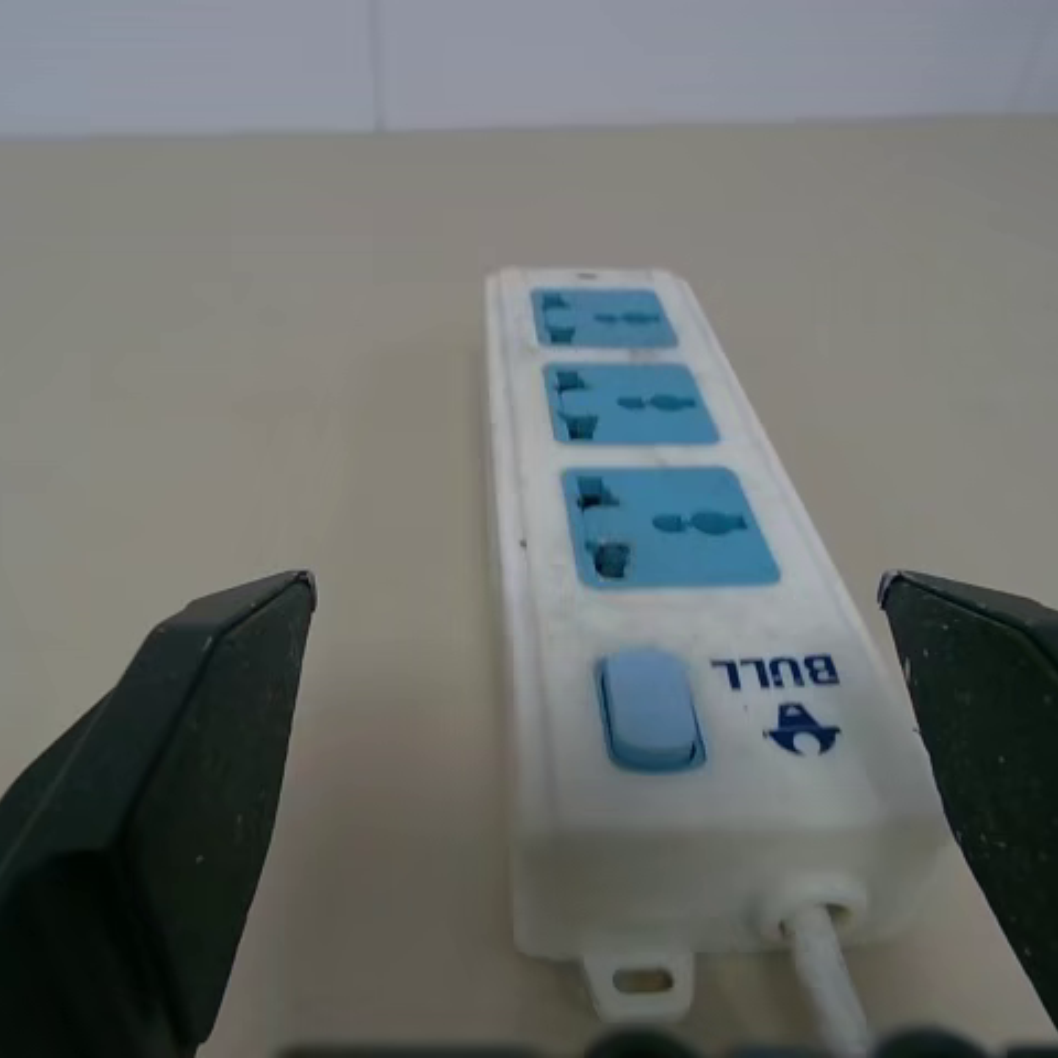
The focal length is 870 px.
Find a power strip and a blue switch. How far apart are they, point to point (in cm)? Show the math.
Power strip: pixel (657, 618), depth ≈ 12.9 cm
Blue switch: pixel (649, 708), depth ≈ 11.3 cm
Offset in the image plane ≈ 1.1 cm
Depth offset = 12.9 - 11.3 = 1.6 cm
Distance = sqrt(offset in the image plane^2 + depth offset^2) = sqrt(1.1^2 + 1.6^2) = 1.9 cm
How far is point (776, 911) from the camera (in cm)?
11.2
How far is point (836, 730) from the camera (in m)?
0.114
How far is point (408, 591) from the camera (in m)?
0.186
